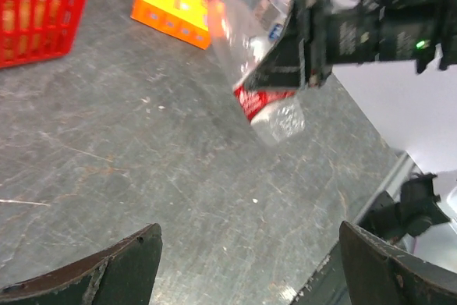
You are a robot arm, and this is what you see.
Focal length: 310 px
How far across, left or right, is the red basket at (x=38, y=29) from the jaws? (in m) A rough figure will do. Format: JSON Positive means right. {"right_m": -0.24}
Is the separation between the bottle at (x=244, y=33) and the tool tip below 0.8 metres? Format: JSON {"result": true}
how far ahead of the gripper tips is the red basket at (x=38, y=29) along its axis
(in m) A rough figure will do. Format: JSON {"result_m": 0.27}
